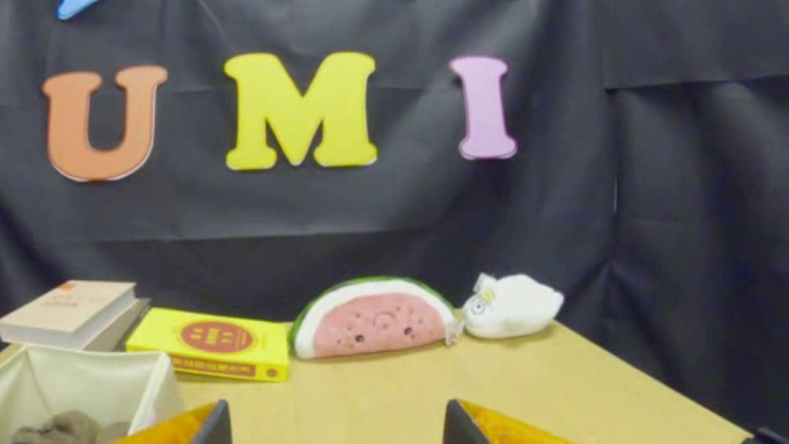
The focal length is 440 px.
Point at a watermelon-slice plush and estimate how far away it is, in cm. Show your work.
Position in the image: (374, 318)
Endpoints: (297, 324), (452, 308)
Apparent size = sqrt((452 - 297)^2 + (324 - 308)^2) = 156 px
Real size ≈ 28.4 cm
Distance from the camera = focal length * real size / apparent size = 440 * 28.4 / 156 = 80.1 cm
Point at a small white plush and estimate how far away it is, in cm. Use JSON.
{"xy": [510, 306], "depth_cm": 76.1}
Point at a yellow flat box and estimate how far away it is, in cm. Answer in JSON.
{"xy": [211, 344], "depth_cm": 67.3}
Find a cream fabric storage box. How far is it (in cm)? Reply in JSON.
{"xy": [39, 405], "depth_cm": 37.4}
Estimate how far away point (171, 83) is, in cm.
98.0
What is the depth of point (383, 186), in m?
1.055
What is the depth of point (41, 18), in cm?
90.9
